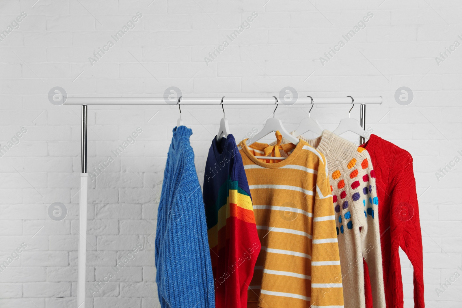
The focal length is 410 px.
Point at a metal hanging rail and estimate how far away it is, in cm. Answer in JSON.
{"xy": [218, 100], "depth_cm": 177.4}
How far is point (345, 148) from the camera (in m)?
1.78
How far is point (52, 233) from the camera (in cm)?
244.1
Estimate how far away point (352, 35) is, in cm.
237.4
